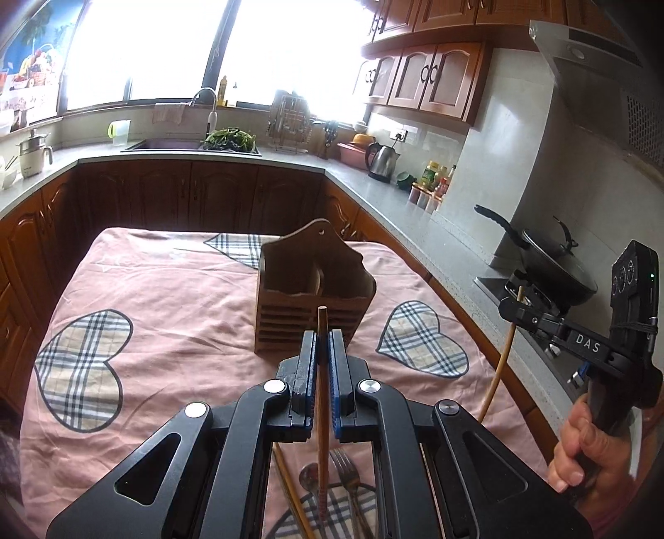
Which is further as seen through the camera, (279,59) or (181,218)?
(279,59)

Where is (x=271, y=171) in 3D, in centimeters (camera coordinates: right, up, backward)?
(-24.8, 52.4, -124.1)

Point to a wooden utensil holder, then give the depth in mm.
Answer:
[313, 290], 315 mm

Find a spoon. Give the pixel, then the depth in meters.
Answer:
(309, 487), 0.202 meters

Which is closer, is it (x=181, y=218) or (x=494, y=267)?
(x=494, y=267)

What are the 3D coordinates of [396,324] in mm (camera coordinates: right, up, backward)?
(147, -101, -471)

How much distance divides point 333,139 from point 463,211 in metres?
1.058

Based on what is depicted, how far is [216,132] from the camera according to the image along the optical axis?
4.211 ft

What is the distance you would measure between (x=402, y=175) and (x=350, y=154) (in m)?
0.438

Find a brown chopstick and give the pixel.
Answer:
(323, 398)

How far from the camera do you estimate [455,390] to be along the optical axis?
35.6cm

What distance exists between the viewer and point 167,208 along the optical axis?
1.166 meters

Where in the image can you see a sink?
(166, 144)

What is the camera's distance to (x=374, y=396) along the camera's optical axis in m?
0.070

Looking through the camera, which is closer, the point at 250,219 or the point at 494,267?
the point at 494,267

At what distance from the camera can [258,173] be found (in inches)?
48.49

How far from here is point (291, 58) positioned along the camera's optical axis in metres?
1.435

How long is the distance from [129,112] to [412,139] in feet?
6.382

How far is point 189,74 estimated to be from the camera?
4.154 ft

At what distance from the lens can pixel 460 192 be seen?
880 millimetres

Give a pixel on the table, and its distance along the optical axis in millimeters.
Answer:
[166,290], 386 millimeters

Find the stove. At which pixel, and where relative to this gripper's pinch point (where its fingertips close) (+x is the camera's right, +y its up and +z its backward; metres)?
[492,284], offset (0.487, 0.001, -0.472)

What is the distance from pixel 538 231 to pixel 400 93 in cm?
99.1
